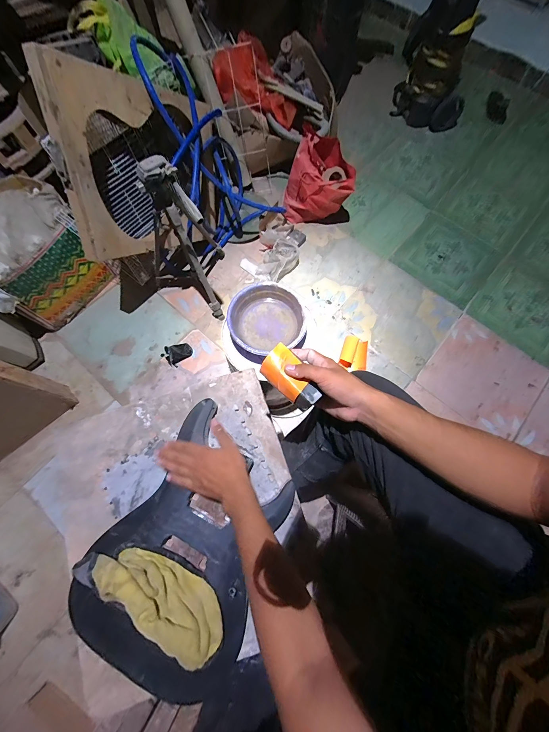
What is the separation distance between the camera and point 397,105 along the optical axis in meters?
1.467

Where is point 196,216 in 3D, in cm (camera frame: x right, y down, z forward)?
(-20.4, -39.2, 72.7)

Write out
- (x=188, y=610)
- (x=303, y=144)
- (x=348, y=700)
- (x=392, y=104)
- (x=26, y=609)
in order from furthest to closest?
1. (x=392, y=104)
2. (x=303, y=144)
3. (x=26, y=609)
4. (x=188, y=610)
5. (x=348, y=700)

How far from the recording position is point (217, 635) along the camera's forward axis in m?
0.436

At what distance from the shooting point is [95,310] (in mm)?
1139

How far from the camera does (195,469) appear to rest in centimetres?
48.7

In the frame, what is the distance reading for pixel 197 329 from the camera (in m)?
1.118

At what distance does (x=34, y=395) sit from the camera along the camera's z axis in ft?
2.758

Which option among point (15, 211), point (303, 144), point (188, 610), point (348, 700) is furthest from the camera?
point (303, 144)

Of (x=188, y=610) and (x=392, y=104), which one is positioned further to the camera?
(x=392, y=104)

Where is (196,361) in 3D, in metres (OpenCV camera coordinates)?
(-0.304, -0.019, 1.088)

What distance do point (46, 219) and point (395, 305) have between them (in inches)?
50.67

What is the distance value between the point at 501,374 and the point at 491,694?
110.2 cm

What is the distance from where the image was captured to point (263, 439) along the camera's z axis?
1.955 feet

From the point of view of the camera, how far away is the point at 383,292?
46.10 inches

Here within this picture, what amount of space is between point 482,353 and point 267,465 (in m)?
1.016

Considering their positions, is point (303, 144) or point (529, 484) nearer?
point (529, 484)

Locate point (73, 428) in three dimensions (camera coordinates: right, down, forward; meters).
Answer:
(-0.431, 0.134, 0.597)

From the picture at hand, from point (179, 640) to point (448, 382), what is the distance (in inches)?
42.77

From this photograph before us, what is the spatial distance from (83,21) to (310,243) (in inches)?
42.80

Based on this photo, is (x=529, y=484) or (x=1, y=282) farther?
(x=1, y=282)

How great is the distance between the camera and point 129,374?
1.055 m

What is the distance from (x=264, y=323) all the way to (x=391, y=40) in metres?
2.114
